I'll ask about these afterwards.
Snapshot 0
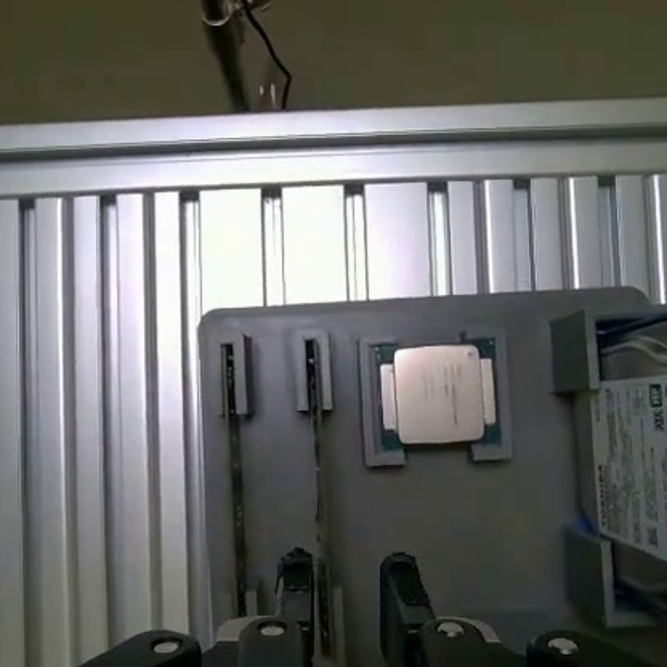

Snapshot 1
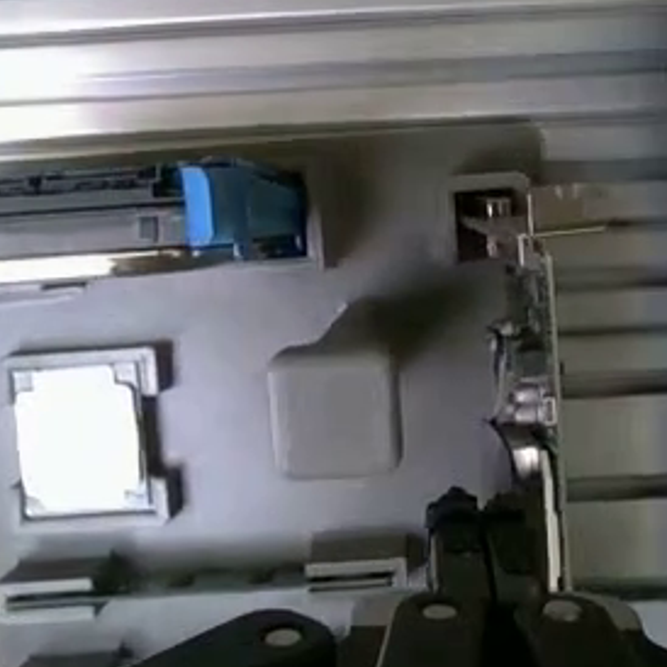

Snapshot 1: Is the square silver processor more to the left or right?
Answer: left
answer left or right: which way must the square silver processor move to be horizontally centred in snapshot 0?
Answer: left
